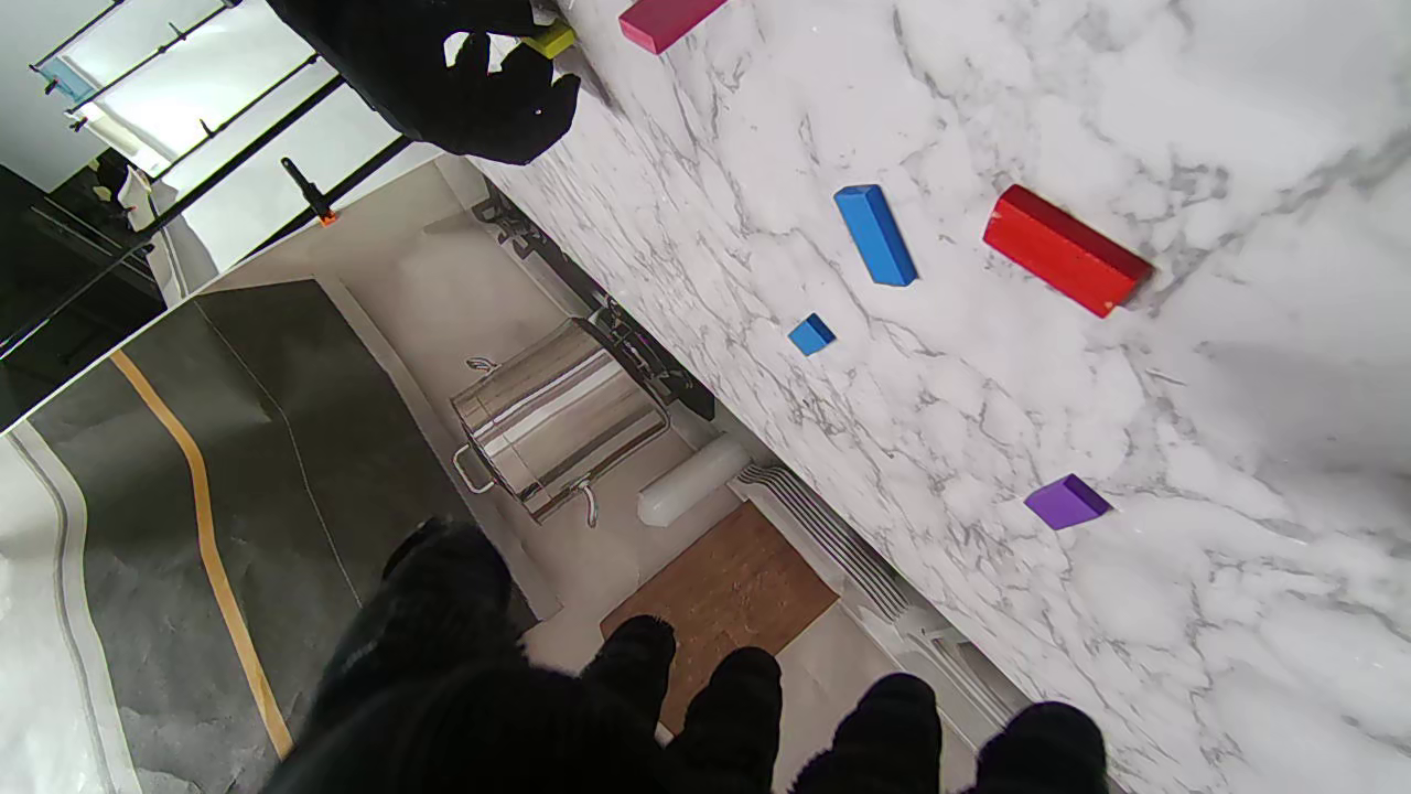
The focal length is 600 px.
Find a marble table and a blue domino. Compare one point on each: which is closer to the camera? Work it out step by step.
Marble table: at (1213, 132), depth ≈ 12.4 cm
Blue domino: at (876, 234), depth ≈ 23.7 cm
Comparison: 12.4 < 23.7
Closer: marble table
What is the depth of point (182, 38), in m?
3.96
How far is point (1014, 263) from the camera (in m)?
0.20
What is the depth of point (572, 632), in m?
0.73
